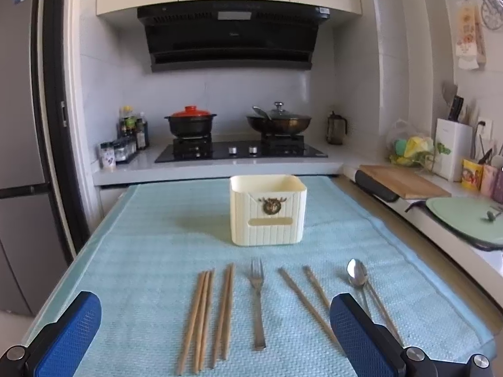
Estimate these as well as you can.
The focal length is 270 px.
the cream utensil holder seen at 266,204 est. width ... 159 mm
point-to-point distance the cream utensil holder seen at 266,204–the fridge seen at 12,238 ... 1215 mm
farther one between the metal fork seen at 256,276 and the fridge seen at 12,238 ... the fridge
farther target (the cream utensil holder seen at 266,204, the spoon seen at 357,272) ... the cream utensil holder
